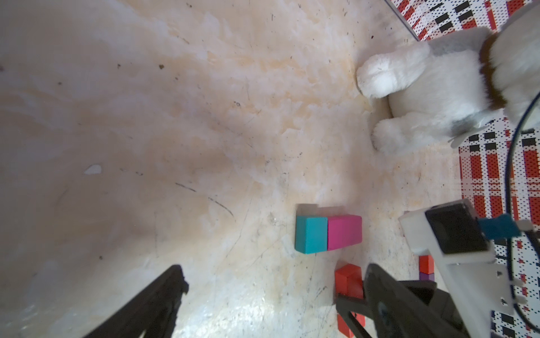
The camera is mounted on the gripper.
A grasp on the teal block at pixel (312, 227) requires a jaw opening of about 3.1 cm.
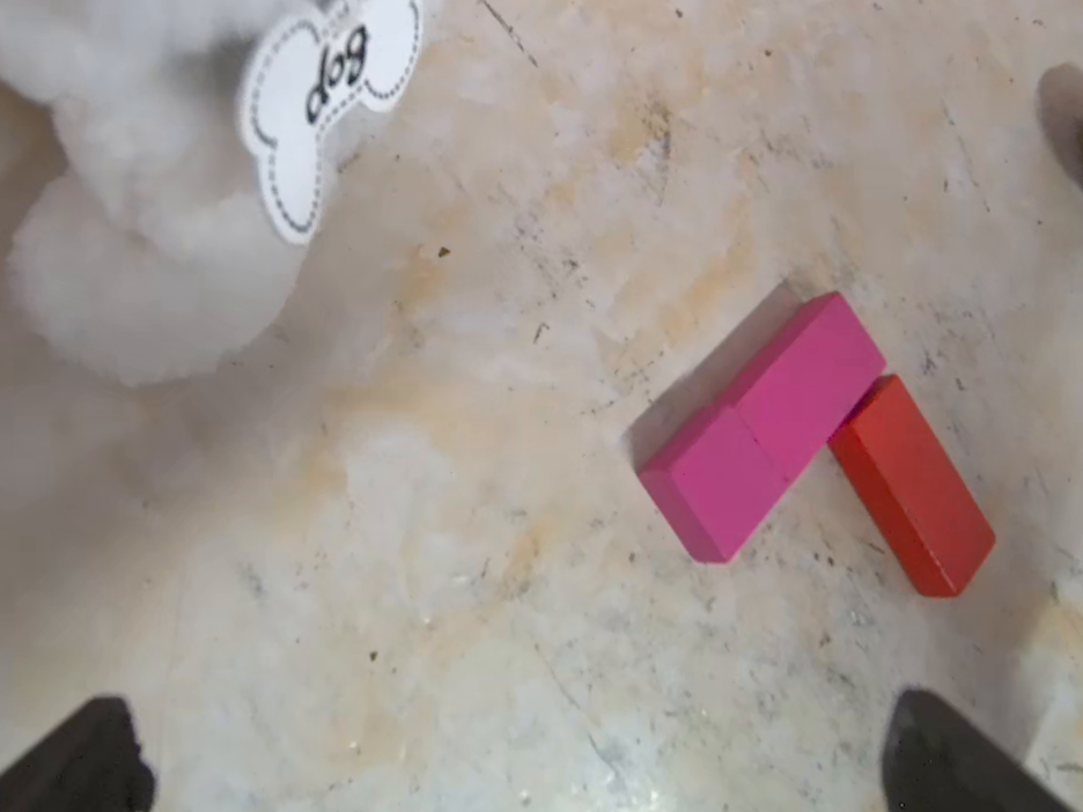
A grasp on the pink block at pixel (714, 482) requires a jaw opening of about 3.3 cm.
